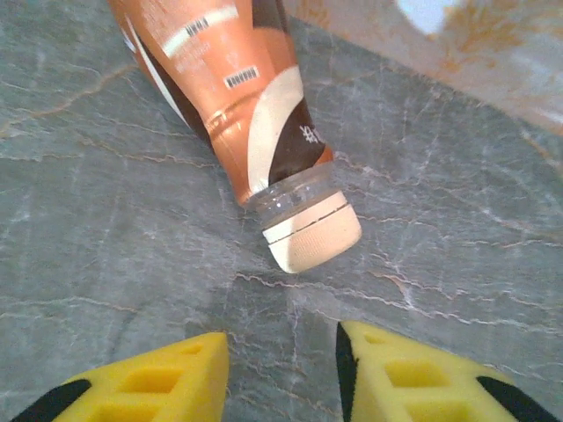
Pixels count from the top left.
Seen from the camera, of the brown bottle at [237, 105] and the surface at [469, 207] the further one is the surface at [469, 207].
The z-distance from the camera to the surface at [131, 130] is 0.15 m.
The range from the camera to the surface at [377, 168] is 0.15 m.
The range from the camera to the surface at [172, 215] is 0.14 m.
Along the camera's viewing axis, the surface at [464, 174] is 0.15 m out.
